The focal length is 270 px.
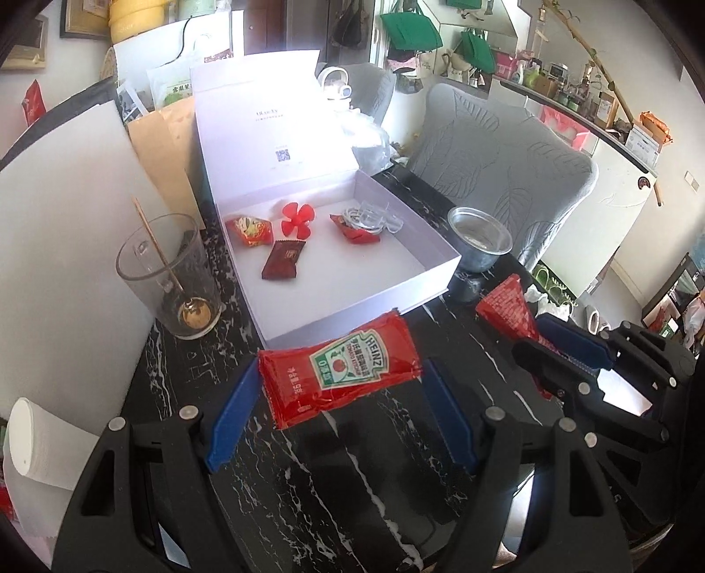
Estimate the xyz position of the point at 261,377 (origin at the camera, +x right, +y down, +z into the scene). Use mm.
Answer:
(-37, 42, 111)

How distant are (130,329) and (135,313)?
20 millimetres

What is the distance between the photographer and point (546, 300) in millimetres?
290

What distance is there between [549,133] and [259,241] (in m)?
0.615

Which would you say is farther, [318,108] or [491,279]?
[318,108]

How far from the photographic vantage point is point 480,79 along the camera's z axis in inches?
69.30

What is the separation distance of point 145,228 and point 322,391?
23.7cm

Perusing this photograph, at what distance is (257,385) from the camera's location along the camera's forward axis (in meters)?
0.106

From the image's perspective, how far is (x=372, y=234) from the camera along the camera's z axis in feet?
1.119

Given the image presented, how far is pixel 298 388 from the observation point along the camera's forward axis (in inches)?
4.23

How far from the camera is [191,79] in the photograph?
28.5 centimetres

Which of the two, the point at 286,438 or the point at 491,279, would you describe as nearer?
the point at 286,438

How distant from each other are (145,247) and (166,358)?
4.72 inches

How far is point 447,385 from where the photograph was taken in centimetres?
8.9

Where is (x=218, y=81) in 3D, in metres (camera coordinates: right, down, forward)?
(-0.207, -0.333, 0.319)

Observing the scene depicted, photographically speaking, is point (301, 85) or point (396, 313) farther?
point (301, 85)

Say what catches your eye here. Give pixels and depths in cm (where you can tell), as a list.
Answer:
- white board (66,221)
- red fan blade (295,218): 35.1 cm
- red Heinz ketchup packet (342,368): 11.4 cm
- dark brown packet (282,260): 31.8 cm
- wooden stick (173,277): 18.6 cm

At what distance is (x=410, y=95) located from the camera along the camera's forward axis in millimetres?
1844
